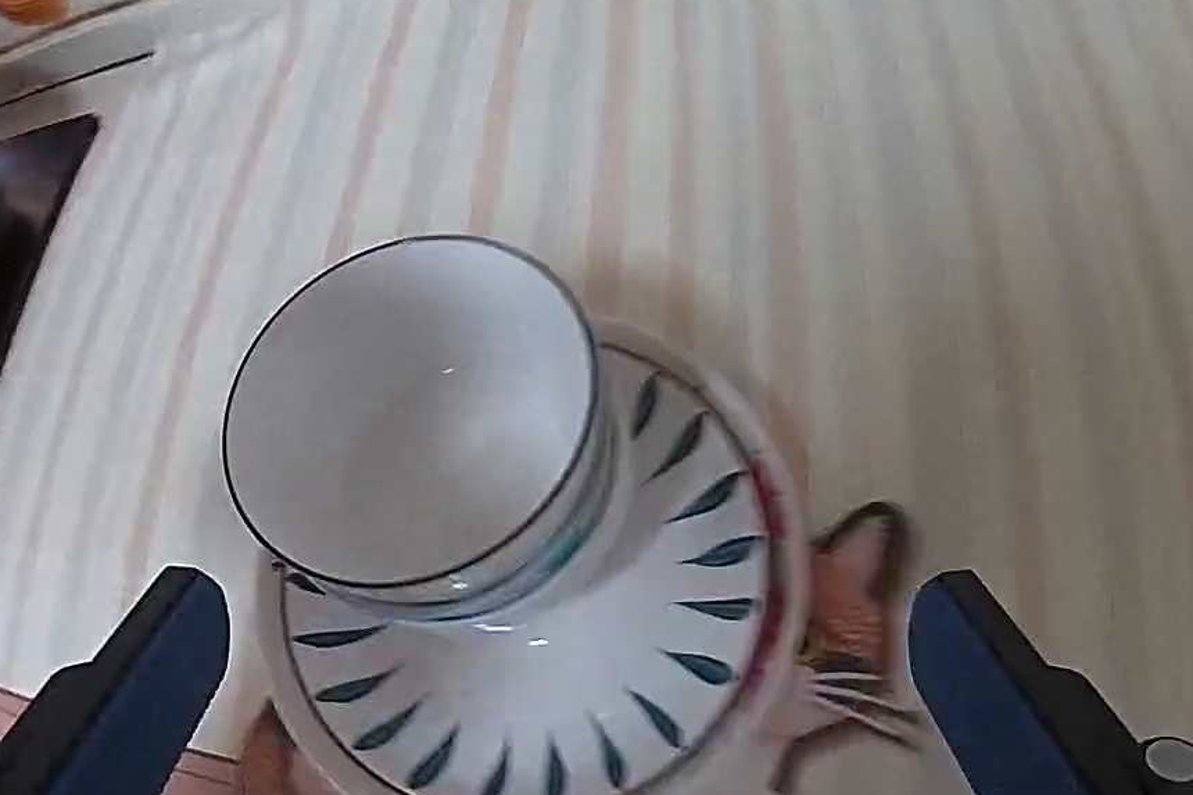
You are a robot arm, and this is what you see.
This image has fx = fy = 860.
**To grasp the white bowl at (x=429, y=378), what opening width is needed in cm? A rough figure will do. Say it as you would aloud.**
eleven centimetres

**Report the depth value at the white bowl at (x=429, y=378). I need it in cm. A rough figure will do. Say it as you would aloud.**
twenty-six centimetres

